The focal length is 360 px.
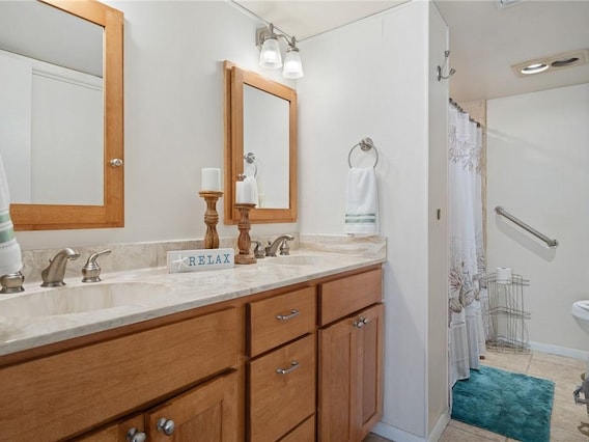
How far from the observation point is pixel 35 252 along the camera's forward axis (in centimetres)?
110

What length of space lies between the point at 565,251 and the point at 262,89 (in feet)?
9.23

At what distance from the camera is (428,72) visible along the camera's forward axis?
1730mm

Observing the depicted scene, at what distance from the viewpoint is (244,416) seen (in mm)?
1055

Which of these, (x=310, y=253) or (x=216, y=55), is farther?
(x=310, y=253)

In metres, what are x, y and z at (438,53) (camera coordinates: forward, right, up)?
(1.87, 0.75, 0.87)

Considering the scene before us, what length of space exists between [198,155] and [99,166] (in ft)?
1.50

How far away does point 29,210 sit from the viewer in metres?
1.09

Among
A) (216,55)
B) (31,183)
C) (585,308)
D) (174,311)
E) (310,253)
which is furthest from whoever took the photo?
(585,308)

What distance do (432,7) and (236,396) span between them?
6.36 feet

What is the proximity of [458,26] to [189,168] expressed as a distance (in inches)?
67.3

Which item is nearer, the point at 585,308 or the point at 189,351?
the point at 189,351

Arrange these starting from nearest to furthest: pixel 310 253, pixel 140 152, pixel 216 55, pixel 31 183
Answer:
pixel 31 183, pixel 140 152, pixel 216 55, pixel 310 253

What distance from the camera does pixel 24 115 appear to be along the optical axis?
110 cm

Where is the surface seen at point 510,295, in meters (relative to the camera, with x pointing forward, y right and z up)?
(3.21, 1.93, -0.66)

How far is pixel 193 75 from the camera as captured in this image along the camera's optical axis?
1.60 m

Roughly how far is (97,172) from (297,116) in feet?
4.16

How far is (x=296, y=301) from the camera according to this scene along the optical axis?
4.14 ft

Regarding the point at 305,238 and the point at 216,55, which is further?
the point at 305,238

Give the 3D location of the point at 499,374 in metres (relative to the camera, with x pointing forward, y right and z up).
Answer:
(2.57, 1.47, -1.10)

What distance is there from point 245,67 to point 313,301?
50.1 inches

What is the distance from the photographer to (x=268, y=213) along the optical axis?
1980 mm

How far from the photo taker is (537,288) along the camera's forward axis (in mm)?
3095
